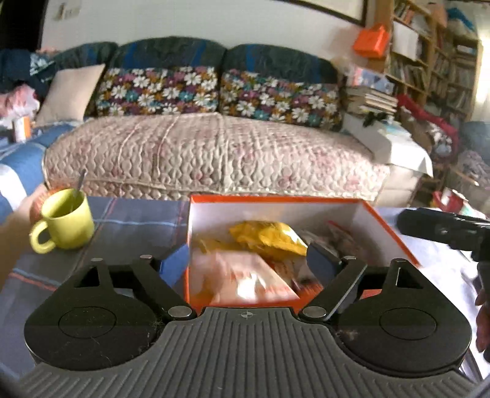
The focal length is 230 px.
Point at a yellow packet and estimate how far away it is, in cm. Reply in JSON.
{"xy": [274, 241], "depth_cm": 27.5}
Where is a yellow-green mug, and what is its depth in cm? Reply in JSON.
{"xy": [62, 228], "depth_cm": 26.5}
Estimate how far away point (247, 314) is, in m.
0.061
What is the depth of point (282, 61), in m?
1.322
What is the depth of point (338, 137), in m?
1.161
